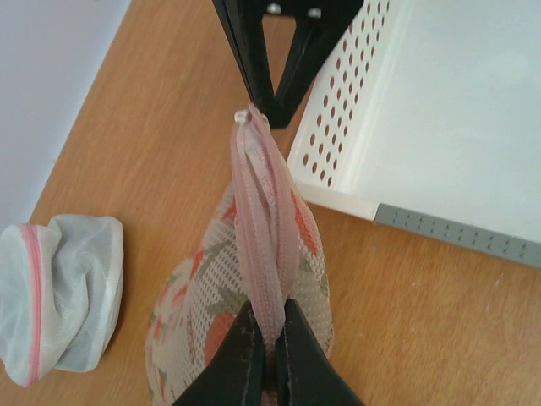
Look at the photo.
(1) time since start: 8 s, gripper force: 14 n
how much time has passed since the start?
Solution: it's been 8 seconds since the start.
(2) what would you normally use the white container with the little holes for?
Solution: it's normally used for storing or carrying things.
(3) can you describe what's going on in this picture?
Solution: black gripper fingers are near a mesh bag with a red and green pattern and a pink strip, sitting on a wooden surface. a folded white mesh item with a pink stripe lies to the left, and part of a white plastic container with holes in its side is on the right.
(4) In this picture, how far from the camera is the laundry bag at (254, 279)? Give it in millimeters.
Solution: 86 millimeters.
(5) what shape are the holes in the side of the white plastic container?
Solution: small and roundish
